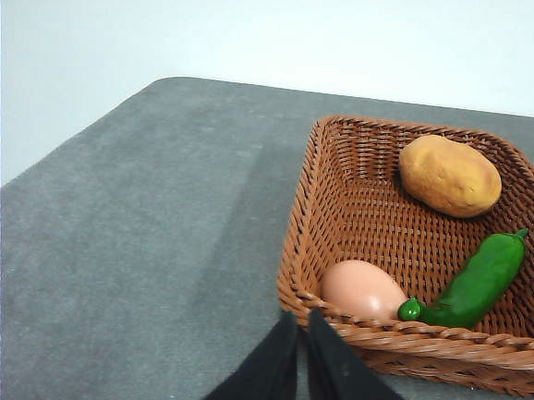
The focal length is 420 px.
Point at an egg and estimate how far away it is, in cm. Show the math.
Location: (362, 288)
Edge pixels: (326, 272), (398, 310)
Span in pixels = √((398 - 326)² + (310 - 272)²) = 81 px
True span ≈ 4.8 cm
Depth = focal length × true span / span in pixels = 420 × 4.8 / 81 = 24.9 cm
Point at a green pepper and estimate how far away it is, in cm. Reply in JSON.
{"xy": [478, 281], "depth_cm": 26.9}
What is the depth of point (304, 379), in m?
0.241
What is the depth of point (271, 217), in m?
0.378
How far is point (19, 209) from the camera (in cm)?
35.5
